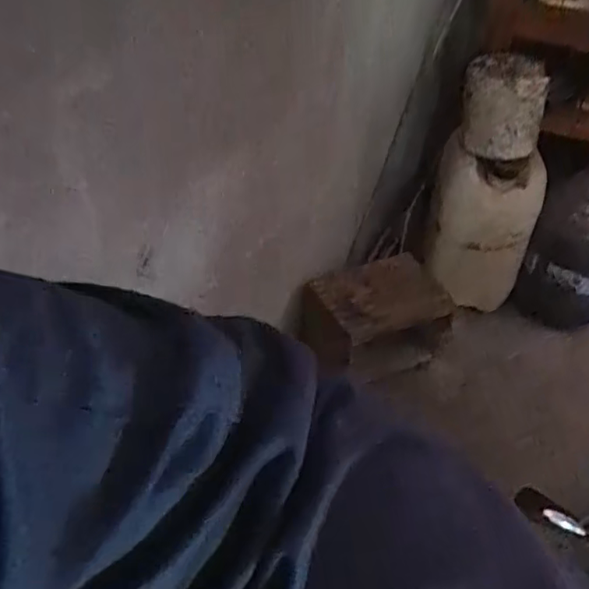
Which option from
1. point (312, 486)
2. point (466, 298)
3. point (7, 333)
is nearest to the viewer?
point (7, 333)

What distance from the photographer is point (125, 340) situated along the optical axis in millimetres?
201

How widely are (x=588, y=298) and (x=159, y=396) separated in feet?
4.971

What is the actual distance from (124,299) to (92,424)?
5.1 centimetres

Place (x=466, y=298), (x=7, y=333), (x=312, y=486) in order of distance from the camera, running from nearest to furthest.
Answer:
(x=7, y=333)
(x=312, y=486)
(x=466, y=298)

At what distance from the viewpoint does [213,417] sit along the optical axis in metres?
0.199

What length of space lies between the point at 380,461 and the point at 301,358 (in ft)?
0.148

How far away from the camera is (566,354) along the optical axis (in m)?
1.586

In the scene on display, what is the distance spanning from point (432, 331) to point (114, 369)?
1.226 metres

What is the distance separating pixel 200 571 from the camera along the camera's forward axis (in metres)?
0.205

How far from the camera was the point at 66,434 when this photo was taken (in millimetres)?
175

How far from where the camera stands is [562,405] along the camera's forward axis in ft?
5.221

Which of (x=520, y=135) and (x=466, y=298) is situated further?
(x=466, y=298)

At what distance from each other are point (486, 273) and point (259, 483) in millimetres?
1441

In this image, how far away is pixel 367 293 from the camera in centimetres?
132.5

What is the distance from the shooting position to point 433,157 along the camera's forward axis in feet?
5.769

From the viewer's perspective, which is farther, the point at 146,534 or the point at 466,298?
the point at 466,298

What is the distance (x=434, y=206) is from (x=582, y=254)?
362 millimetres

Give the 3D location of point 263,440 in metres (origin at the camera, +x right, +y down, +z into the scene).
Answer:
(-0.010, 0.047, 0.197)

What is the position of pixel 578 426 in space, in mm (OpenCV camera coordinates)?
(721, 335, 1561)

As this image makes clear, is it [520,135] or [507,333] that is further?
[507,333]

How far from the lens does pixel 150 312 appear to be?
21.3 centimetres

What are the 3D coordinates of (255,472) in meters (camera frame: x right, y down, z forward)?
(-0.012, 0.056, 0.194)
